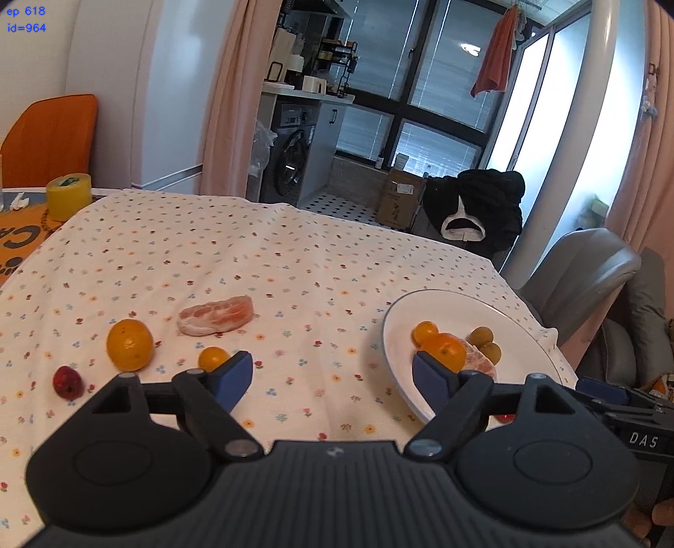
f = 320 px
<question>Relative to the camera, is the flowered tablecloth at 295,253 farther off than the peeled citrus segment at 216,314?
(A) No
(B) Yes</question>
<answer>(B) Yes</answer>
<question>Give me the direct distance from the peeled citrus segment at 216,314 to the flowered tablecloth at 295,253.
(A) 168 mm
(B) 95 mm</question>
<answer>(A) 168 mm</answer>
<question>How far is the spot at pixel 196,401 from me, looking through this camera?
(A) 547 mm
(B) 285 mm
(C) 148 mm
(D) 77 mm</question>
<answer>(D) 77 mm</answer>
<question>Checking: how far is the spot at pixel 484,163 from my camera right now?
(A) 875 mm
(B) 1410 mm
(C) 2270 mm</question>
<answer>(C) 2270 mm</answer>
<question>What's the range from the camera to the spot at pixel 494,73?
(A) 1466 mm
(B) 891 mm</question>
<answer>(A) 1466 mm</answer>
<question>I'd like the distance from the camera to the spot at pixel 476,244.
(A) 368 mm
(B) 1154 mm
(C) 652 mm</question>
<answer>(B) 1154 mm</answer>
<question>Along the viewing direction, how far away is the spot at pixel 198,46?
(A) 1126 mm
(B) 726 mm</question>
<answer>(B) 726 mm</answer>
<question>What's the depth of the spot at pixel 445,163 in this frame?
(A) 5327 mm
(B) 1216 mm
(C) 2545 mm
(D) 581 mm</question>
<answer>(C) 2545 mm</answer>
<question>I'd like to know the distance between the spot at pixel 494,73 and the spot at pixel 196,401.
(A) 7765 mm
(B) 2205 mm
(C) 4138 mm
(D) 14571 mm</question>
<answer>(B) 2205 mm</answer>
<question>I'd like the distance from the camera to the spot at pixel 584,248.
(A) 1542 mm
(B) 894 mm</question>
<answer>(B) 894 mm</answer>
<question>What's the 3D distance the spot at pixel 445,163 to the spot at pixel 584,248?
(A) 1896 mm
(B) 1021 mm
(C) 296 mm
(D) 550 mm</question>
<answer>(A) 1896 mm</answer>
